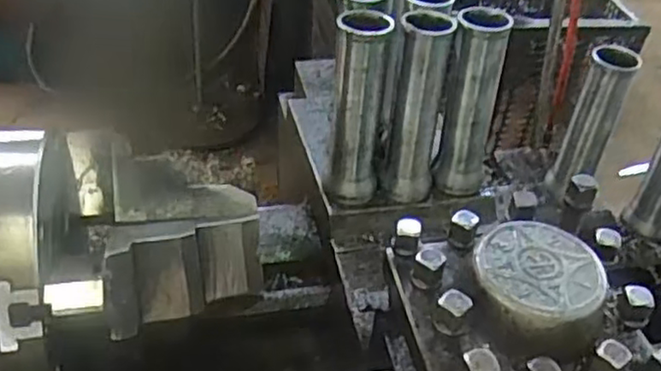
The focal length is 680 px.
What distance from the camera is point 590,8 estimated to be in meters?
1.93

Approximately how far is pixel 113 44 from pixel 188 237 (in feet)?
7.15

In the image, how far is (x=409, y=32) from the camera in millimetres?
608

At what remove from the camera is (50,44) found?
7.916 ft

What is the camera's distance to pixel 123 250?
0.45 meters

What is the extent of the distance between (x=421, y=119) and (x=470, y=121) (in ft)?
0.17

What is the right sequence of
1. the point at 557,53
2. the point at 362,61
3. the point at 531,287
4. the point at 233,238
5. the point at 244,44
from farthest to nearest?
the point at 244,44, the point at 557,53, the point at 362,61, the point at 233,238, the point at 531,287

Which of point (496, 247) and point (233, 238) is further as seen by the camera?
point (233, 238)

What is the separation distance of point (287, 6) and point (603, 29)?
3.324 feet

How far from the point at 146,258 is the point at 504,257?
0.24 meters

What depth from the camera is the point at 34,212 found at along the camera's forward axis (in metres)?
0.43

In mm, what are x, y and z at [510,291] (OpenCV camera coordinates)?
(107, 64, 404)

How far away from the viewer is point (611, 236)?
18.06 inches

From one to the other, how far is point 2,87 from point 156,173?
7.157 ft

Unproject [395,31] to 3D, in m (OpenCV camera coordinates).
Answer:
(0.058, -0.137, 0.600)

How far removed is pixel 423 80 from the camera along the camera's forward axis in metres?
0.63

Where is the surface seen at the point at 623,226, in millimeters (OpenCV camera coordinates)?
(352, 49, 807)

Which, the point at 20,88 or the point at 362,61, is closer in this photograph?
the point at 362,61

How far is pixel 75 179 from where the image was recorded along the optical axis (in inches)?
20.89

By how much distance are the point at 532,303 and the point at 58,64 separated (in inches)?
93.28

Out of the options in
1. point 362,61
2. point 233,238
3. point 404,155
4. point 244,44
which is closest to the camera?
point 233,238

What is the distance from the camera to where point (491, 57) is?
2.080 ft

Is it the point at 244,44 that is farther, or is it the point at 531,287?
the point at 244,44
